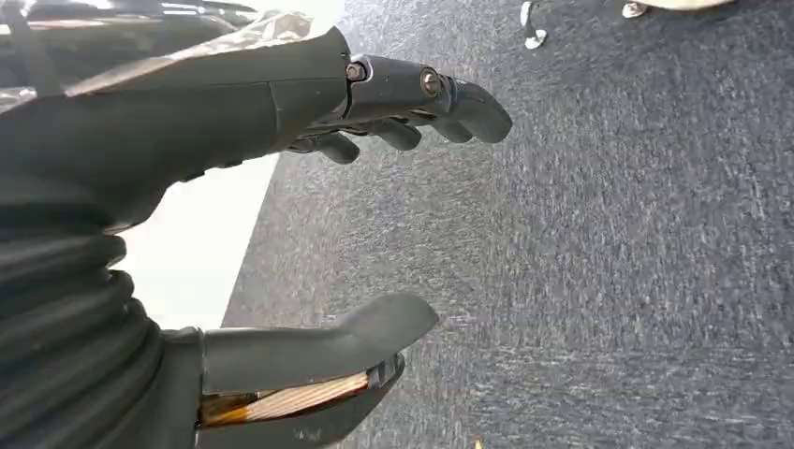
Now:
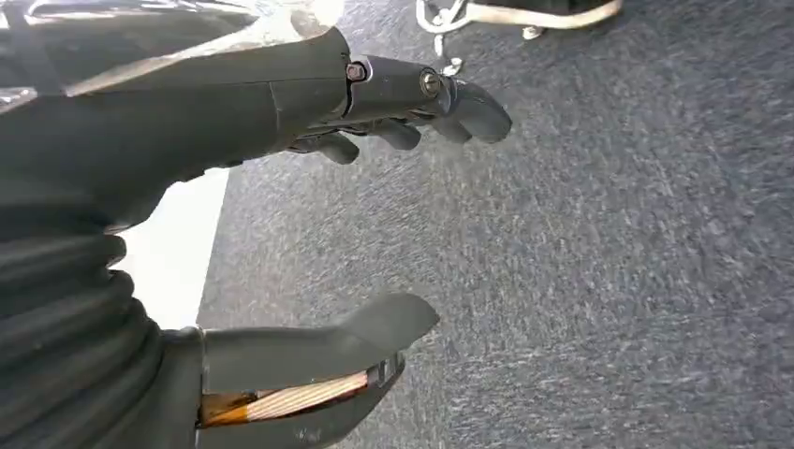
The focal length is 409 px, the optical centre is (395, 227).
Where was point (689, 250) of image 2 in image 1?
[771, 283]
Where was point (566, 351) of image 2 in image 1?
[604, 361]
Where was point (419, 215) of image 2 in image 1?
[473, 193]
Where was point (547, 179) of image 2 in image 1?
[618, 177]
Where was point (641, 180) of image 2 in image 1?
[729, 195]
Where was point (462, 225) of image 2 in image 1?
[516, 211]
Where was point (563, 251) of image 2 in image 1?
[621, 257]
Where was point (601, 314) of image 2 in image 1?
[651, 332]
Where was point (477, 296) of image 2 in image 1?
[520, 287]
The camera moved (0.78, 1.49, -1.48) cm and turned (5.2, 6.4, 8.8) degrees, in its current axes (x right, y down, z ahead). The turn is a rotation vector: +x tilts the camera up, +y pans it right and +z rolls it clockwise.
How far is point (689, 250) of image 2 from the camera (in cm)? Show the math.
In image 1: (771, 283)
Lens distortion: small
Without the rotation = (771, 283) rotated by (-5.2, -6.4, -8.8) degrees = (704, 264)
Shift in x = 704 - 689 = 15 px
Pixels from centre = 704 - 395 = 309 px
Depth = (focal length * move right - pixels from centre * move ahead) / shift = (409 * 0.78 - 309 * (-1.48)) / 15 = (319.02 - (-457.32)) / 15 = 776.34 / 15 = 51.8 cm
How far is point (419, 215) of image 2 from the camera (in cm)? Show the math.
In image 1: (473, 193)
Lens distortion: small
Without the rotation = (473, 193) rotated by (-5.2, -6.4, -8.8) degrees = (423, 222)
Shift in y = 222 - 215 = 7 px, too small to triangulate
Depth by eye ≈ 82.3 cm
